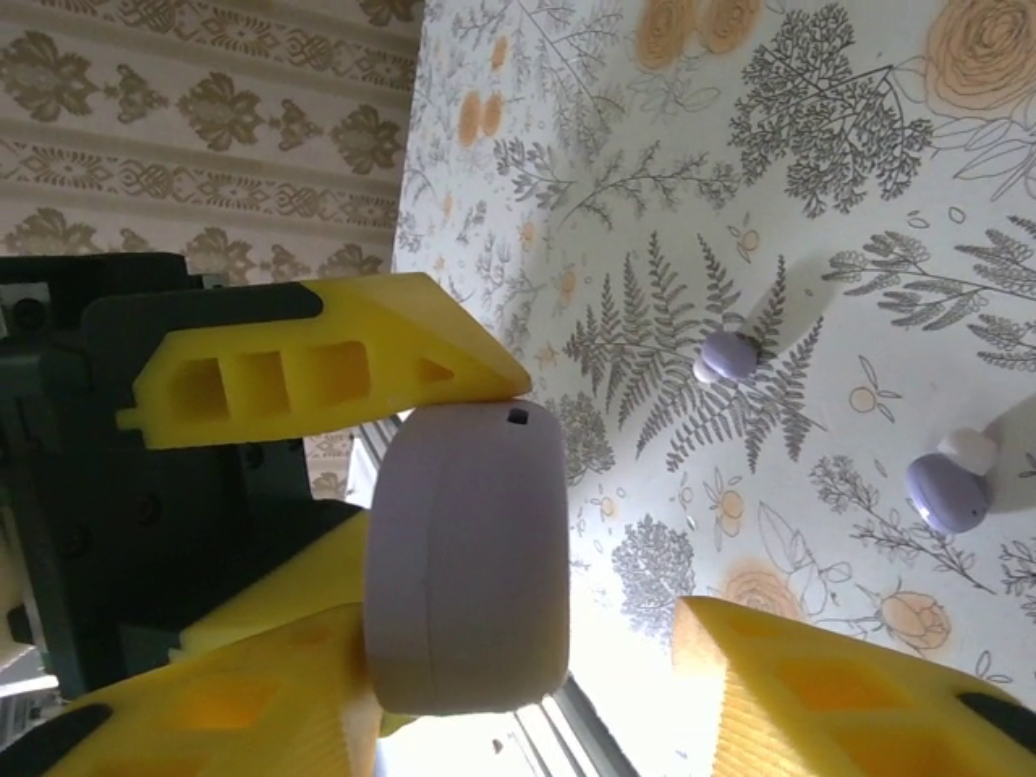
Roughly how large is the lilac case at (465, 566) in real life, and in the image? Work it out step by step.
True span ≈ 4.3 cm
Endpoints: (462, 404), (468, 710)
Span in pixels = √((468 − 462)² + (710 − 404)²) = 306 px
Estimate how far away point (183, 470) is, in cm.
13.5
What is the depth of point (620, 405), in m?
0.305
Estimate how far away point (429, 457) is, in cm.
8.8
